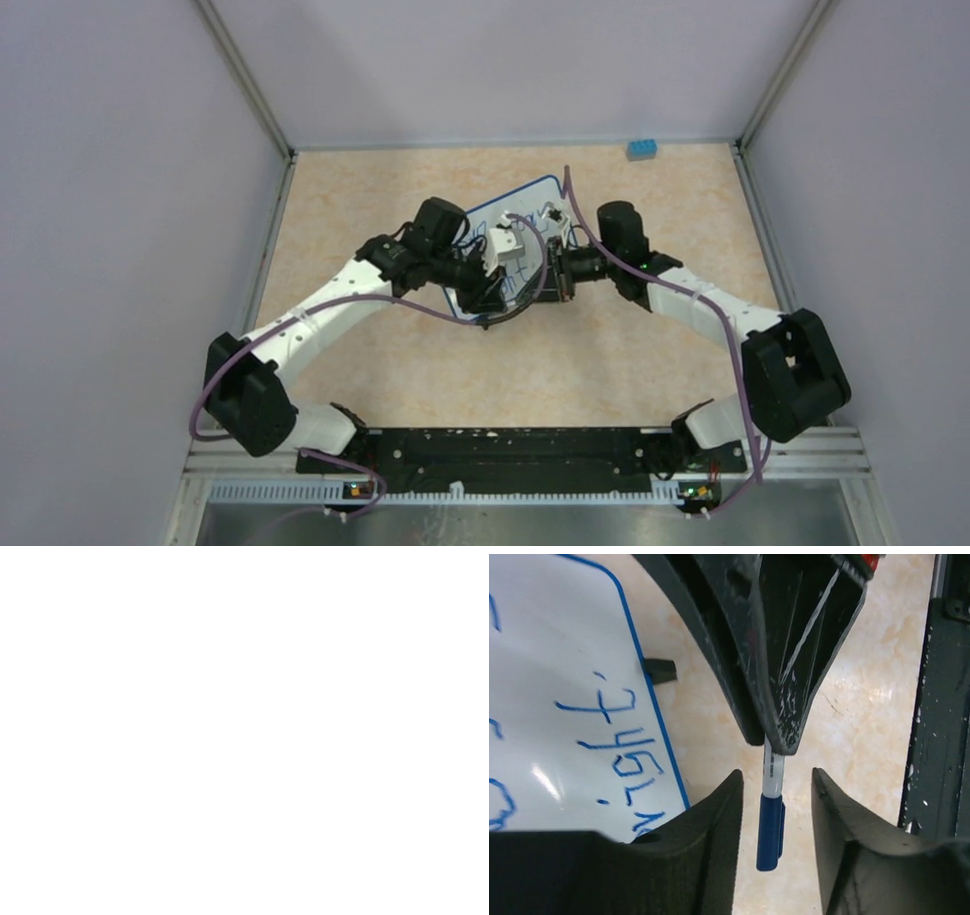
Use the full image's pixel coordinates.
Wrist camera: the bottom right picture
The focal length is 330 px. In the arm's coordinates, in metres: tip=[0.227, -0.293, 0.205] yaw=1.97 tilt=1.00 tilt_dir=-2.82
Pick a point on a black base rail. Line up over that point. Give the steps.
Black base rail: at (946, 743)
Going straight down, the gripper lands at: (775, 777)
Gap right in the image ≈ 0.220 m
Gap up in the image ≈ 0.037 m
Image right, in the arm's axes = (cos(yaw), sin(yaw)) = (cos(1.97), sin(1.97)) = (-0.389, 0.921)
Image up, in the arm's axes = (-sin(yaw), cos(yaw)) = (-0.921, -0.389)
Move = gap right × image right + gap up × image up = 0.220 × (-0.389, 0.921) + 0.037 × (-0.921, -0.389) = (-0.120, 0.188) m
Goal = tip + move = (0.227, -0.293) + (-0.120, 0.188) = (0.107, -0.105) m
Length of the move = √((-0.120)² + 0.188²) = 0.223 m
Lined up before the move (within 0.02 m)? 0.223 ≥ 0.02, so no
